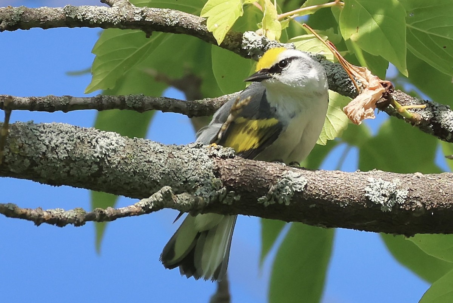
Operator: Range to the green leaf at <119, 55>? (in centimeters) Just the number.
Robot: 36.0
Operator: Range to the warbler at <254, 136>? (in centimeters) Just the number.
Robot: 34.0
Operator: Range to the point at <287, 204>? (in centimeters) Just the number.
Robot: 27.6
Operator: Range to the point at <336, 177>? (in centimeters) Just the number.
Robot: 28.4
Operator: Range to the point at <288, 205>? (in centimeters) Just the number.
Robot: 27.7
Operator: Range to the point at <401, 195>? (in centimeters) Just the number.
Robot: 28.1
